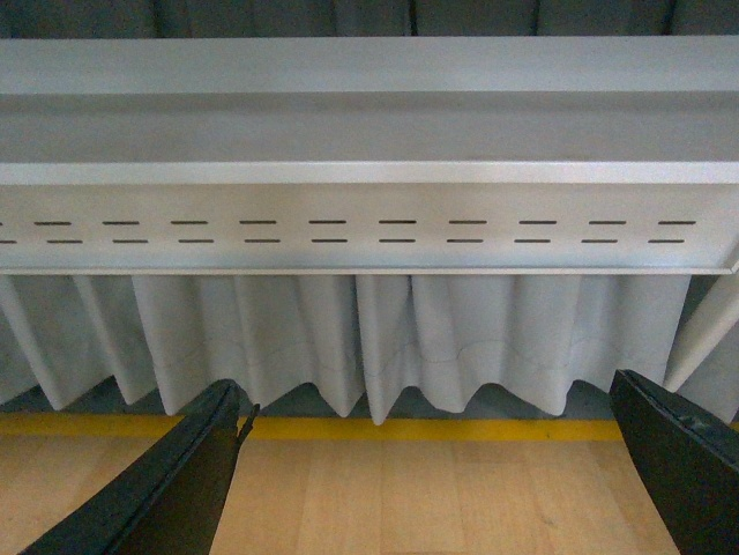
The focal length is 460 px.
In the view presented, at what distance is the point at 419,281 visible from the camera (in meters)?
0.69

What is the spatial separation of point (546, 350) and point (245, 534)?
52.9cm

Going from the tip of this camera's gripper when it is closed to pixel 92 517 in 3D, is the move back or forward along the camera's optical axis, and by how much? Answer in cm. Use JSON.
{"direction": "back", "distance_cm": 3.7}

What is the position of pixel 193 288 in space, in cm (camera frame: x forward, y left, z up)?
(73.1, 28.2, -0.9)

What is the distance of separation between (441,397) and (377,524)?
21.9 centimetres

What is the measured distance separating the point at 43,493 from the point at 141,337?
288mm

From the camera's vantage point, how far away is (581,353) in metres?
0.75

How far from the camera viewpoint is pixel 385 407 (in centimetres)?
76.2

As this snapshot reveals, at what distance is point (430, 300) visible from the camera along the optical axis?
0.71m

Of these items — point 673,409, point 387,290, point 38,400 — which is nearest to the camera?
point 673,409

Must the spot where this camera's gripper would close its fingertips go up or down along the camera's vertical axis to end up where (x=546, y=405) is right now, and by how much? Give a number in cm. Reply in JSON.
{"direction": "down", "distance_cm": 16.5}

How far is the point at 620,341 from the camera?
72.5cm

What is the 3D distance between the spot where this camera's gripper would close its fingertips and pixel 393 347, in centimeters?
64.4

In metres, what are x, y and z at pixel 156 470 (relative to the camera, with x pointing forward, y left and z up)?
(0.071, 0.033, -0.029)

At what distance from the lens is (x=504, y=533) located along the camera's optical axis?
66.5 cm

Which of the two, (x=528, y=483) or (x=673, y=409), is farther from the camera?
(x=528, y=483)

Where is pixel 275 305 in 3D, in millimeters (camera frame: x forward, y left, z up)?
(739, 152, -37)

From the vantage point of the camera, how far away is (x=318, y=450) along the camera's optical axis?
2.613ft

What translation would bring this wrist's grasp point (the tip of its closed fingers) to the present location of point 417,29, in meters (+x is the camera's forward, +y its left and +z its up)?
(0.445, -0.048, 0.325)

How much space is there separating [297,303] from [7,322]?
483 mm

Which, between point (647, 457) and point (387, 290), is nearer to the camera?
point (647, 457)

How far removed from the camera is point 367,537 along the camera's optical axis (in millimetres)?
664

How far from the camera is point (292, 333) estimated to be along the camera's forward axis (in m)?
0.77

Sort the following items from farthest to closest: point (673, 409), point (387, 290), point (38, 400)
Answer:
point (38, 400)
point (387, 290)
point (673, 409)

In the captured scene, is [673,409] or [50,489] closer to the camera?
[673,409]

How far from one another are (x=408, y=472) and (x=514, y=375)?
0.778ft
